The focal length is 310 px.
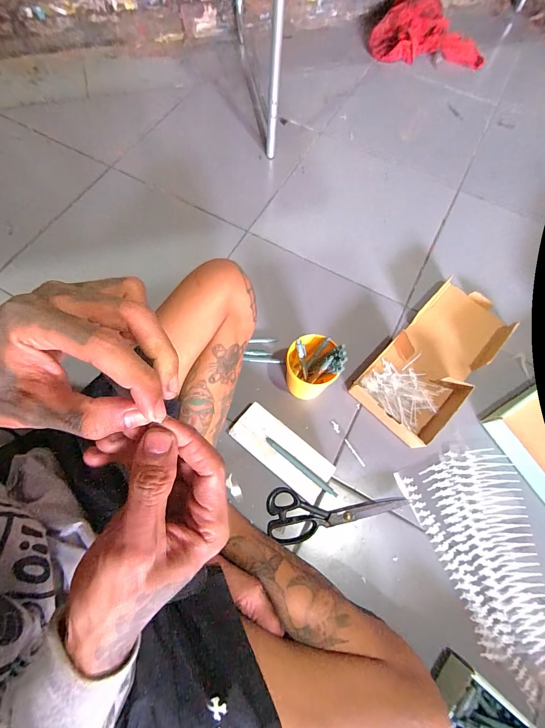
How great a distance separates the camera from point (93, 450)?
0.634 feet

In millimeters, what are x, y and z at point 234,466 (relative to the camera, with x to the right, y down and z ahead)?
(-66, 179, 535)

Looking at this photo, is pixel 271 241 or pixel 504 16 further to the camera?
pixel 504 16

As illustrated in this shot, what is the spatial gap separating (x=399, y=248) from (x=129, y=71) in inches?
35.29

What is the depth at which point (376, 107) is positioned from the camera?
2.624 ft

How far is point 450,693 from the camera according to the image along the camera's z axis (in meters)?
0.405

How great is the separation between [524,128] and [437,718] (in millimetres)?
1215

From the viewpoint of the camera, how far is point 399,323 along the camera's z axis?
64.7 centimetres

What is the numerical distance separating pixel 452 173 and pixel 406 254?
281 mm

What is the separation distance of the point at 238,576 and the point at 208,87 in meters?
1.111

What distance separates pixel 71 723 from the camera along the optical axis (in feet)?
0.548

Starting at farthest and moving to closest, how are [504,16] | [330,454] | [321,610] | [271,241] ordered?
[504,16] > [271,241] > [330,454] > [321,610]

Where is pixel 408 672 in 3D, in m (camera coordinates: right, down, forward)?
(0.161, 0.364, 0.364)

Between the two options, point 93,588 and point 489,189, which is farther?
point 489,189

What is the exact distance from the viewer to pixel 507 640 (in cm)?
45.9

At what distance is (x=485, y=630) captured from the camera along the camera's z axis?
0.462m

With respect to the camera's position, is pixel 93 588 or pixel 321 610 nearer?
pixel 93 588

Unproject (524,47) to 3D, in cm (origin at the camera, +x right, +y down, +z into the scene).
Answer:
(76.5, -96.1, 93.4)

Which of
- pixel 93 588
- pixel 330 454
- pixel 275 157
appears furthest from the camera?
pixel 275 157

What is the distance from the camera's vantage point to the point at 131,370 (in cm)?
15.8

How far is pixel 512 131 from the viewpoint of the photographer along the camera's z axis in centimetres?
81.2

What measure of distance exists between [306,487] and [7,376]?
44.0 cm

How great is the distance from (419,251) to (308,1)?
883mm
